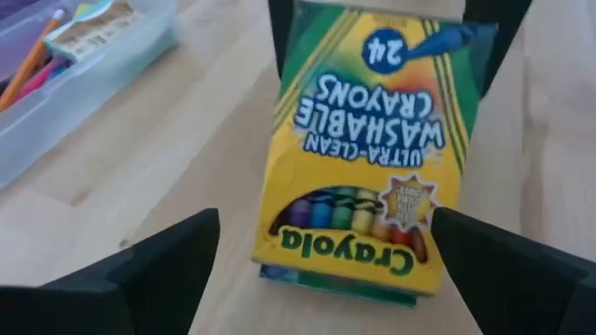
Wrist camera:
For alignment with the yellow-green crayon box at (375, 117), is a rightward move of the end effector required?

Yes.

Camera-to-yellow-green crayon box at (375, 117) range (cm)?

11.2 centimetres.

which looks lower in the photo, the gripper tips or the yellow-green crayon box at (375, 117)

The gripper tips.

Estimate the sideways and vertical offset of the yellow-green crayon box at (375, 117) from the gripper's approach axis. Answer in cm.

Right by 1.8 centimetres / up by 3.5 centimetres.

